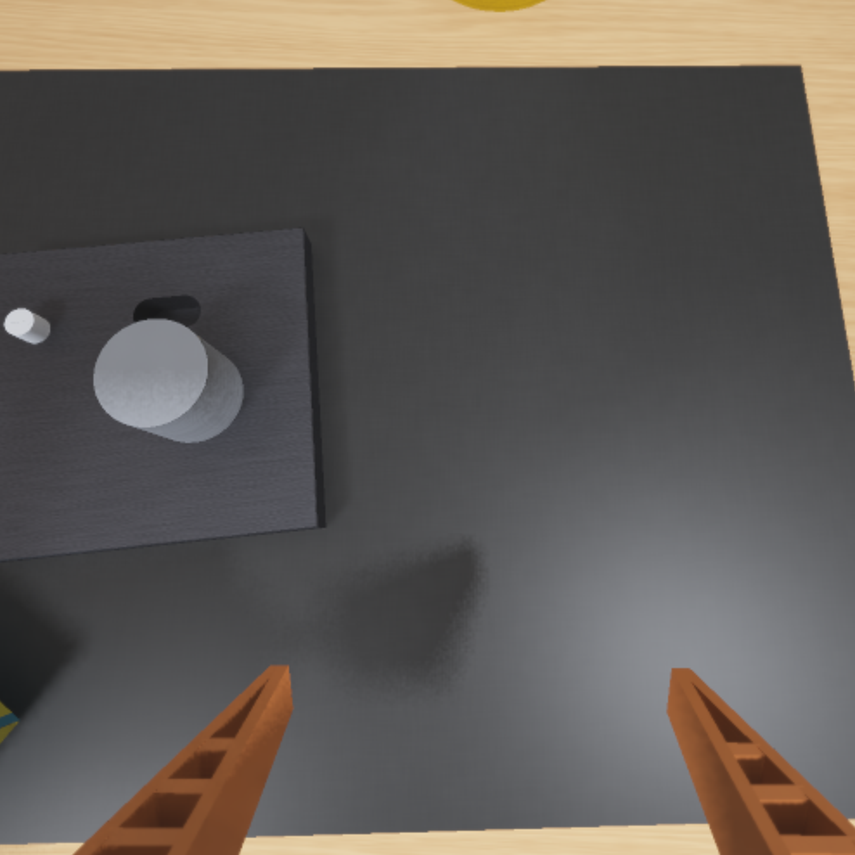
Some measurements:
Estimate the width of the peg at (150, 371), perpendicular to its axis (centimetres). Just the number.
4.1
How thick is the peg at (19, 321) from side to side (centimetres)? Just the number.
1.2
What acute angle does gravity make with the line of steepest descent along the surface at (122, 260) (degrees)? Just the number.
90
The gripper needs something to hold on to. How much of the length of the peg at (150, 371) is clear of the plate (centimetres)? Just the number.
3.3
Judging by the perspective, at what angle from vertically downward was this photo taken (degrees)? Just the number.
12
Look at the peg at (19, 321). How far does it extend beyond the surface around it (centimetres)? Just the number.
1.0
